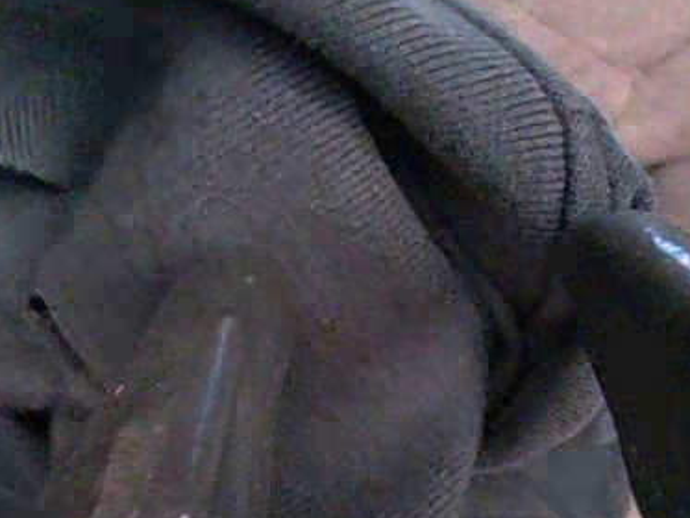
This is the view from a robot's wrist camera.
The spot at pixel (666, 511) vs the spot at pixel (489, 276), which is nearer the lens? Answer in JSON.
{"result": "spot at pixel (666, 511)"}
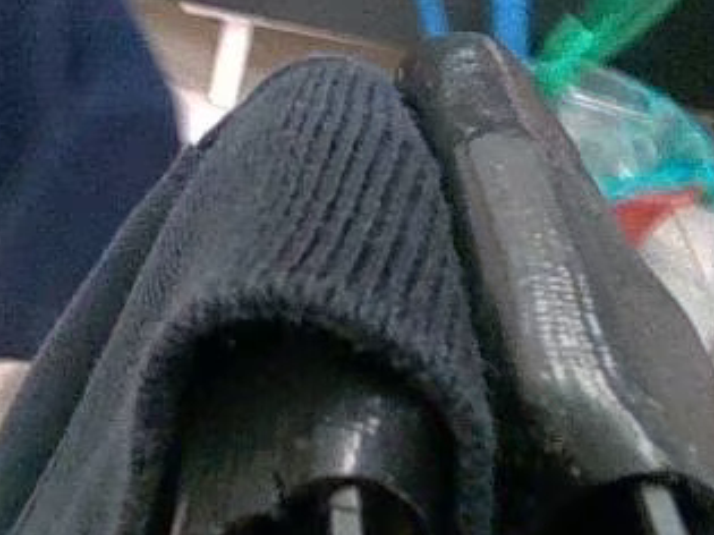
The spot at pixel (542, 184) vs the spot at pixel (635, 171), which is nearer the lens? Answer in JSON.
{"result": "spot at pixel (542, 184)"}
